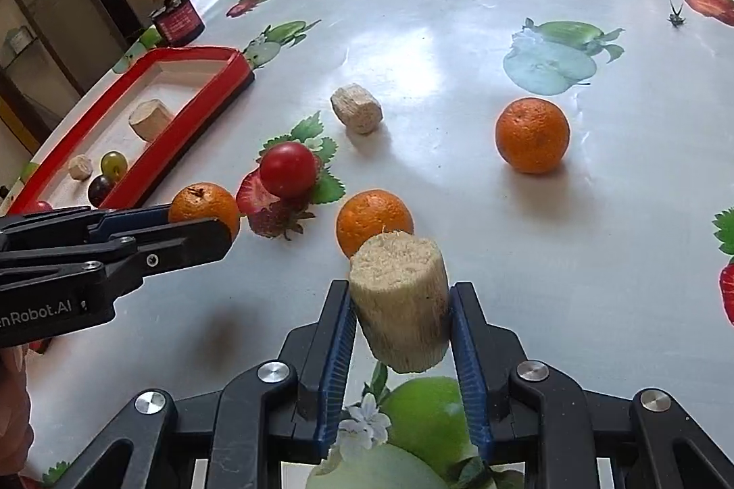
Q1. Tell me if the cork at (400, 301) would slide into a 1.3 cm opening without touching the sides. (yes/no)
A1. No.

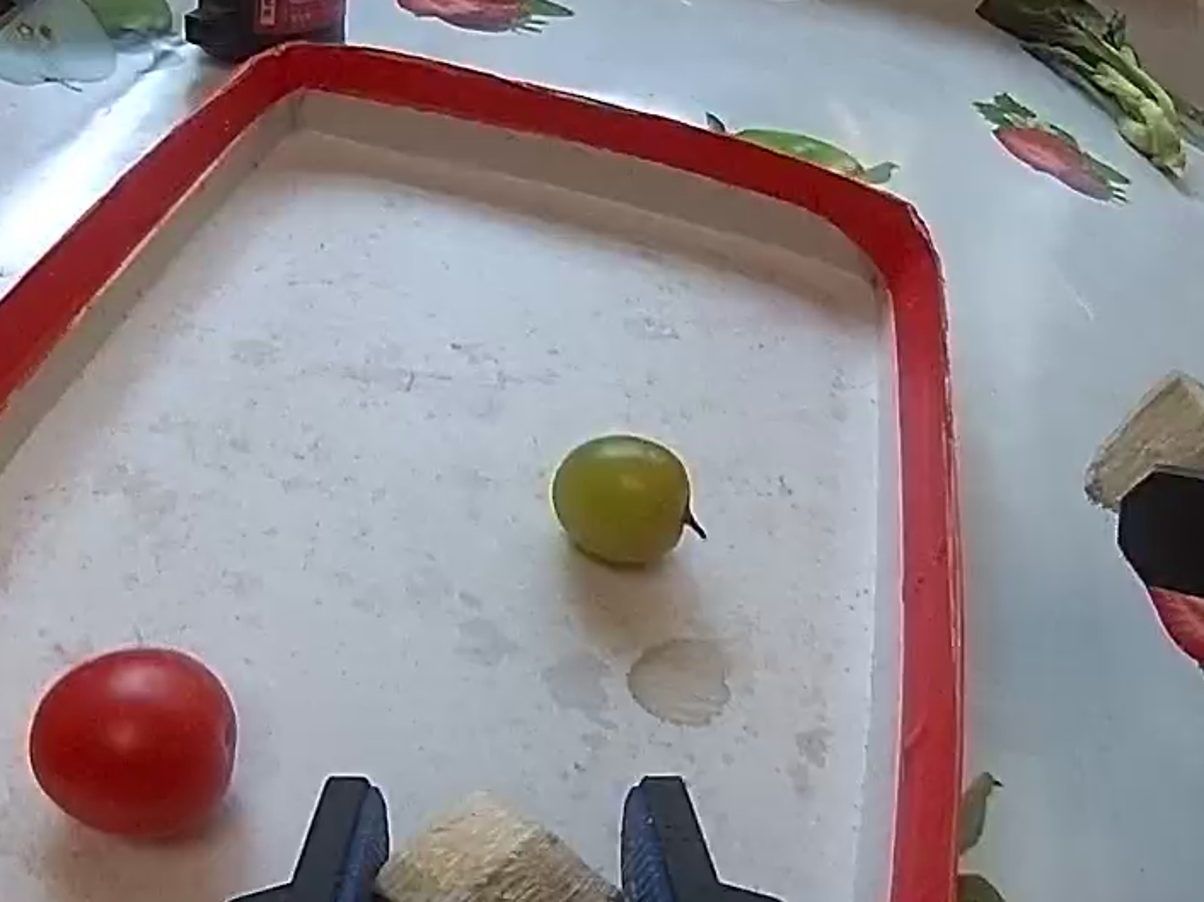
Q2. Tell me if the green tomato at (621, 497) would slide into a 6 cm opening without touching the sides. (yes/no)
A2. Yes.

